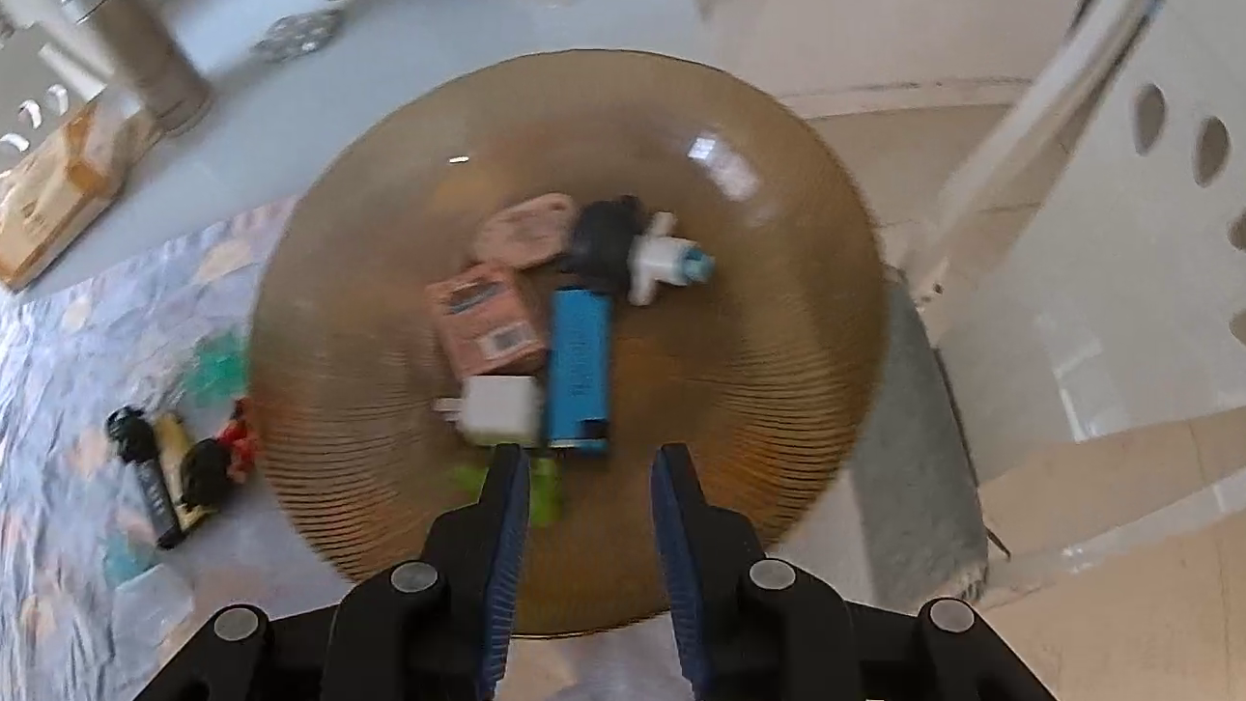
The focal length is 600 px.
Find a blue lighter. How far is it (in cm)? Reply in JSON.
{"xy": [579, 365], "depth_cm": 26.5}
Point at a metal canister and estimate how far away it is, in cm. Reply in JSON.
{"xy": [134, 51], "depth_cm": 38.6}
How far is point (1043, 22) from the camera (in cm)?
99.2
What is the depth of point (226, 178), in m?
0.413
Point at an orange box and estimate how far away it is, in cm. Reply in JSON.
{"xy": [482, 317], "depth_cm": 27.6}
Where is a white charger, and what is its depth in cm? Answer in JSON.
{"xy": [501, 408], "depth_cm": 24.8}
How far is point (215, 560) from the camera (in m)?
0.262
